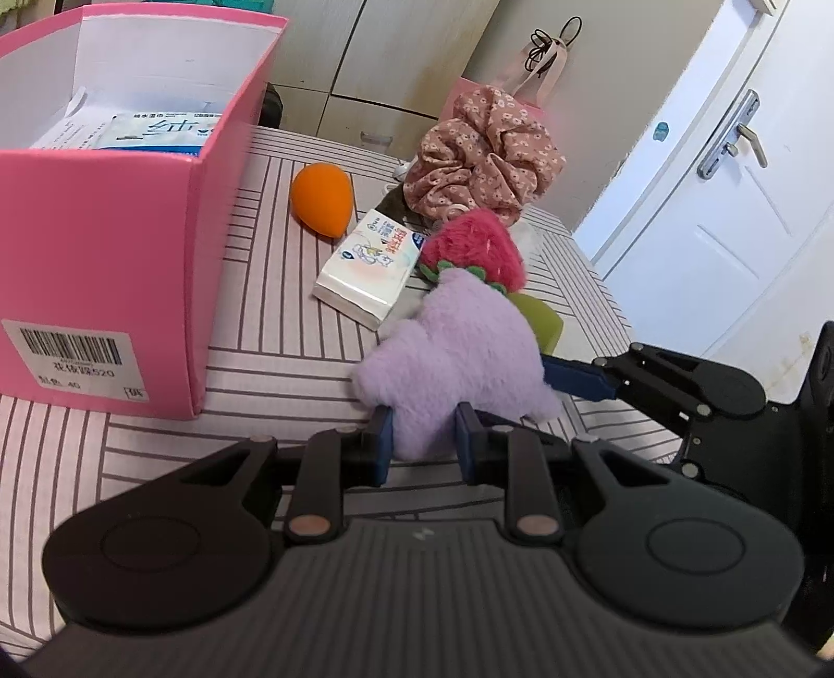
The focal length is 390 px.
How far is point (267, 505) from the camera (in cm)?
7.7
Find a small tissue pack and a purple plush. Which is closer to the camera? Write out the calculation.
Small tissue pack: at (363, 278), depth ≈ 19.7 cm
Purple plush: at (470, 347), depth ≈ 16.9 cm
Compare the depths: 16.9 < 19.7
Closer: purple plush
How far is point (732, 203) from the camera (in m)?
0.62
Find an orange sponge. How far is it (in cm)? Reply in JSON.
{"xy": [319, 191], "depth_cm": 21.9}
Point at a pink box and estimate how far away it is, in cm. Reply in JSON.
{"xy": [111, 241], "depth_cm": 6.3}
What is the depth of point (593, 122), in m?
0.59
